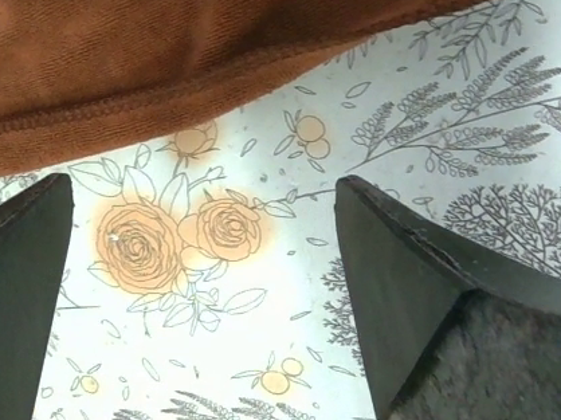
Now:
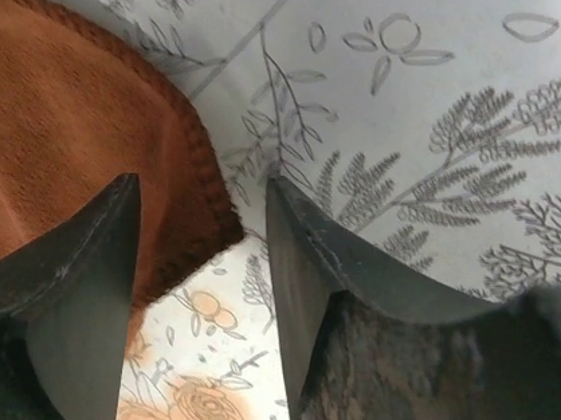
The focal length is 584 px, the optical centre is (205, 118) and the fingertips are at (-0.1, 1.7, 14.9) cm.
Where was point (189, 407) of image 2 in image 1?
[209, 221]
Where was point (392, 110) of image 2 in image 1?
out of view
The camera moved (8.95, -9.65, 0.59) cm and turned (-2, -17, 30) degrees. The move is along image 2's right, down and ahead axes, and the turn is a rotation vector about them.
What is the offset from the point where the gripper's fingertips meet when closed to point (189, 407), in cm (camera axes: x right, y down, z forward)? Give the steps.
Same point in image 1: (209, 221)
Lens distortion: small
Corrected for the turn = (209, 221) rotated by (2, 17, -30) degrees = (429, 143)
Parallax in y = 143 - 407 = -264 px
Pixels from centre = 143 - 118 = 25 px
Depth = (focal length * move down - pixels from centre * move ahead) / parallax = (584 * (-9.65) - 25 * 0.59) / (-264) = (-5635.6 - 14.75) / (-264) = -5650.35 / (-264) = 21.4 cm
Right of the camera = (x - centre x) * depth / focal length = (189 - 205) * 21.4 / 584 = -0.6 cm
Down from the camera = (y - centre y) * depth / focal length = (407 - 118) * 21.4 / 584 = 10.6 cm
From the fingertips = (right, down, depth) - fingertips = (-0.6, 10.6, 21.4) - (-0.1, 1.7, 14.9) = (-0.5, 8.9, 6.5) cm
Between the fingers? no
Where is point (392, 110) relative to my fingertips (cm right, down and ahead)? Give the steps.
Same point in image 1: out of view, so can't triangulate
Estimated depth ~ 13.0 cm
Right of the camera = (x - centre x) * depth / focal length = (392 - 205) * 13.0 / 584 = 4.2 cm
Down from the camera = (y - centre y) * depth / focal length = (110 - 118) * 13.0 / 584 = -0.2 cm
From the fingertips = (right, down, depth) - fingertips = (4.2, -0.2, 13.0) - (-0.1, 1.7, 14.9) = (4.3, -1.9, -1.9) cm
Between the fingers? no
